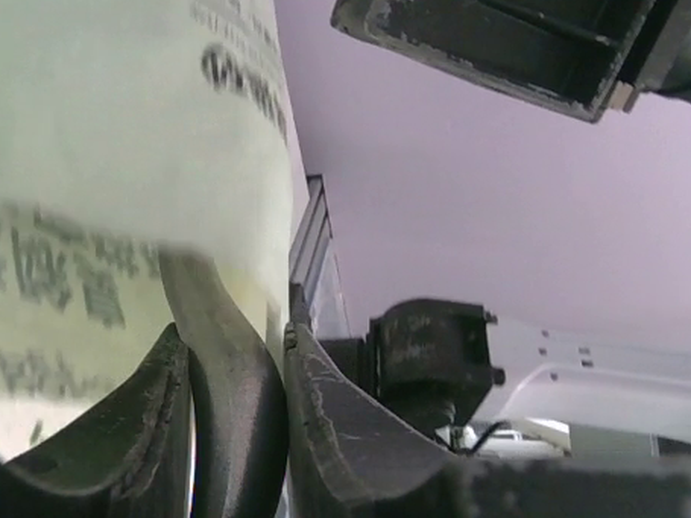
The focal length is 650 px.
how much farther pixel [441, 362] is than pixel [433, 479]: 39.8 centimeters.
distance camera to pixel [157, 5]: 15.3 centimeters.
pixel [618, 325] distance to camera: 80.9 centimeters.
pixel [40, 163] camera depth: 15.1 centimeters.
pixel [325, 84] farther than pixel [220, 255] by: 53.9 centimeters.
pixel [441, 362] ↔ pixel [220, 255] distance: 30.5 centimeters.
